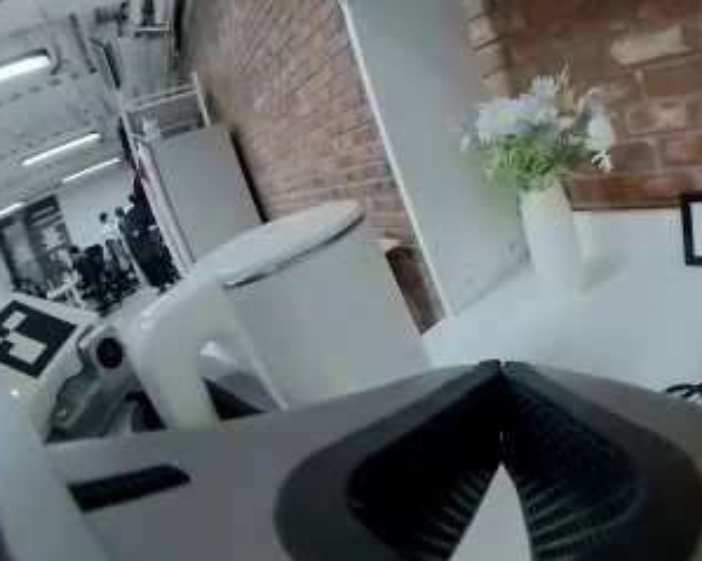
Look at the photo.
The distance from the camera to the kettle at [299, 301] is 22 cm.
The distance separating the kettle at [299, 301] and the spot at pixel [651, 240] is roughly 52 cm.
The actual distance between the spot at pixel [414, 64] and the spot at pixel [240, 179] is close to 204 cm.
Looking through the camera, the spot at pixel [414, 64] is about 48 cm away.
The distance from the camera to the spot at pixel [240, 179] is 233 cm.
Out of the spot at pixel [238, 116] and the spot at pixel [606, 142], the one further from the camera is the spot at pixel [238, 116].
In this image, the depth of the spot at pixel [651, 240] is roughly 42 cm.
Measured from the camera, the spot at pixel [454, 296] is 58 cm away.
